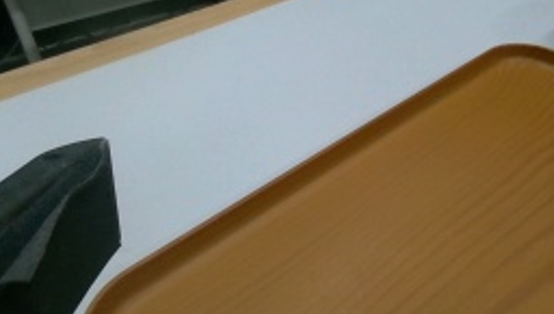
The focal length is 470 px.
For my depth test, please say which of the tray at (442,232) and pixel (390,312) is the farther object. Answer in JSON.
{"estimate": "tray at (442,232)"}
Find the depth of pixel (455,282). I need it in inches. Answer in JSON.
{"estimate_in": 8.6}
Please determine how far apart pixel (330,165) and pixel (133,135) are. I need it in inches. Answer in JSON.
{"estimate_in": 5.6}
